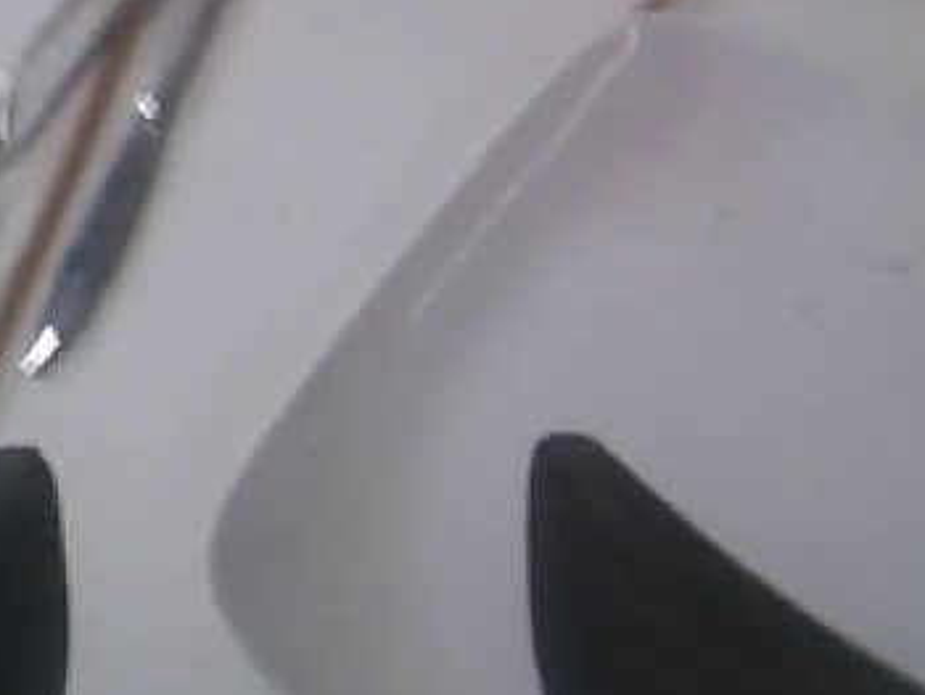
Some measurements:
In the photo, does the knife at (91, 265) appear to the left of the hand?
yep
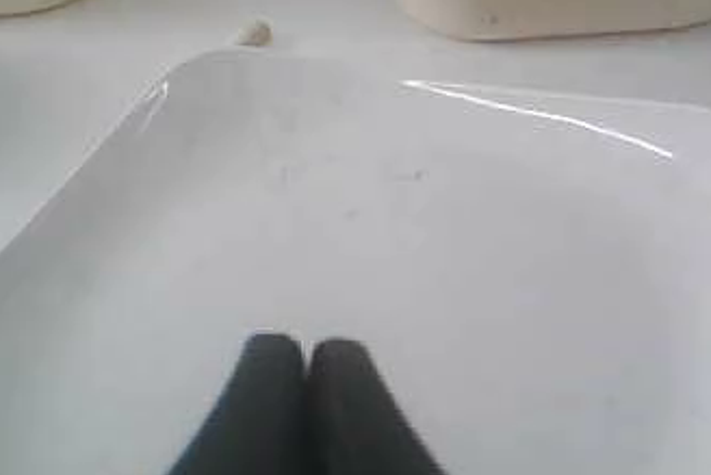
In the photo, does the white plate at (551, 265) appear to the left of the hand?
nope
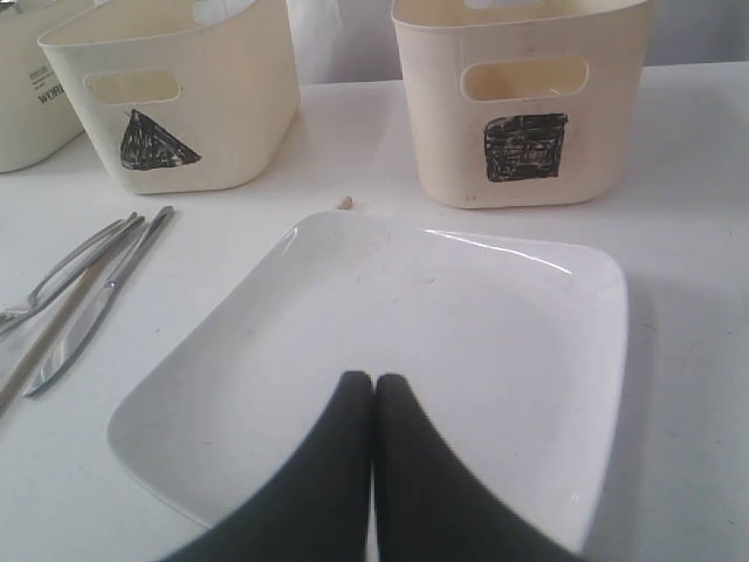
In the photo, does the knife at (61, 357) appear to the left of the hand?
yep
